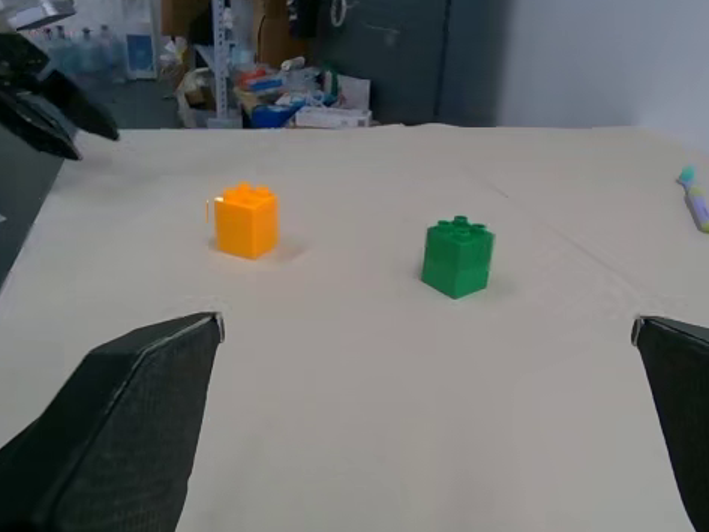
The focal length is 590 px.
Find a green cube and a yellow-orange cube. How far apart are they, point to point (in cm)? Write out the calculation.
Green cube: pixel (457, 254), depth ≈ 36.2 cm
Yellow-orange cube: pixel (245, 212), depth ≈ 38.6 cm
Gap in the image plane ≈ 13.9 cm
Depth gap = 38.6 - 36.2 = 2.4 cm
Straight-line distance = √(gap in the image plane² + depth gap²) = √(13.9² + 2.4²) = 14.1 cm
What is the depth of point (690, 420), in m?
0.08
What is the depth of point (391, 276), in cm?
39.3
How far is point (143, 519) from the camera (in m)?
0.07
